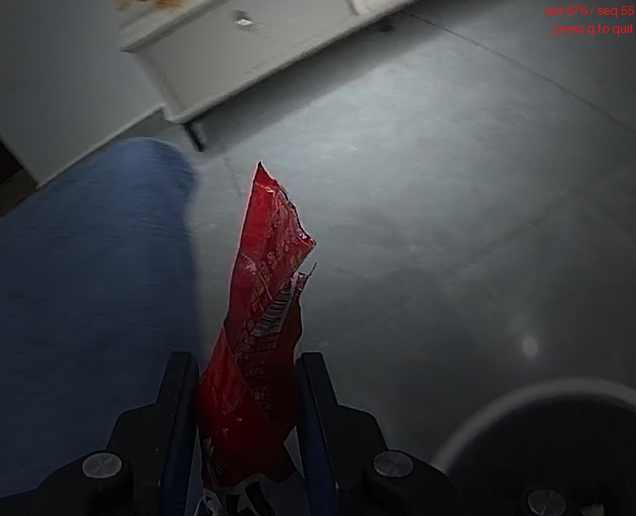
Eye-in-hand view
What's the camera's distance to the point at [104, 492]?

0.072 meters

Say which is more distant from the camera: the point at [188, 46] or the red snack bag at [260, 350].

the point at [188, 46]

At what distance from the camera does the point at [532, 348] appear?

0.719 meters

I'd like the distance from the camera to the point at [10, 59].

1.369 meters

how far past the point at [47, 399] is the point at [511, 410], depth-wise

0.093 meters

